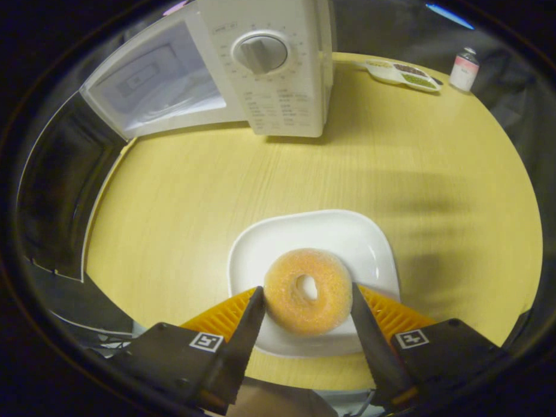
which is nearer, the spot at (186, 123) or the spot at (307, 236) The spot at (307, 236).
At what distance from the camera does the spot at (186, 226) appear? 8.0 in.
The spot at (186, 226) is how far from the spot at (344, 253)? 6.8 in.
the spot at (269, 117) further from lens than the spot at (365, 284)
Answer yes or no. Yes.
